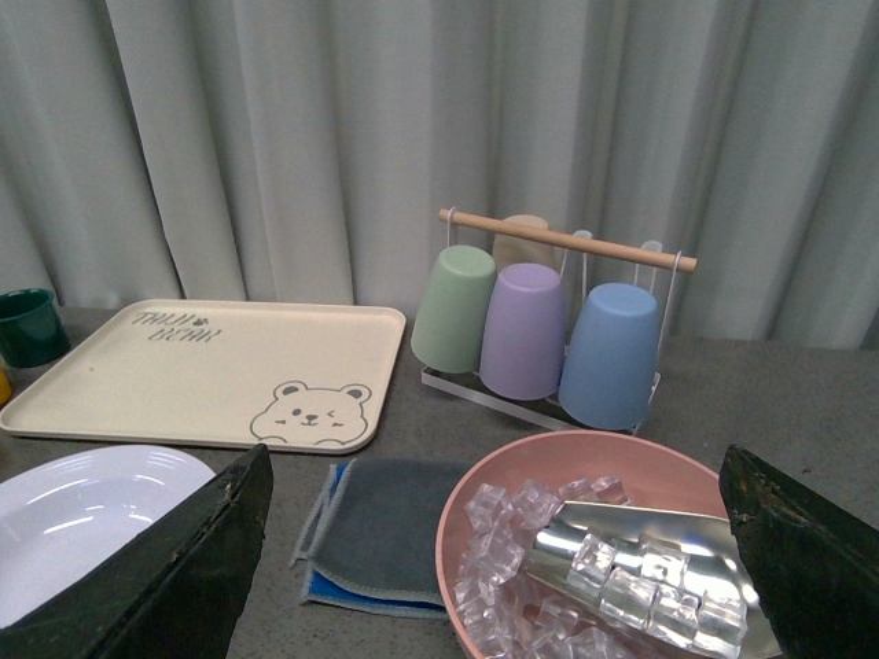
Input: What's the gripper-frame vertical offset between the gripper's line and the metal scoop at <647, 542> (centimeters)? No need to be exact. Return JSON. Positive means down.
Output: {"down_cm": 19}
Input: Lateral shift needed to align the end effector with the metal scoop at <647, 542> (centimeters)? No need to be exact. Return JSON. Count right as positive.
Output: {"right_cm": 11}
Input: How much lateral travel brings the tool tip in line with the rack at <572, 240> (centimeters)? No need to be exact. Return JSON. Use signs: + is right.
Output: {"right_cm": 11}
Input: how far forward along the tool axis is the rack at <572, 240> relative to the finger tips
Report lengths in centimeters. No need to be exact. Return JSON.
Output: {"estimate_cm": 41}
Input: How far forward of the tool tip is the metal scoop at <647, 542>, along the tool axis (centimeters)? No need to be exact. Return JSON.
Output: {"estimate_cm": 14}
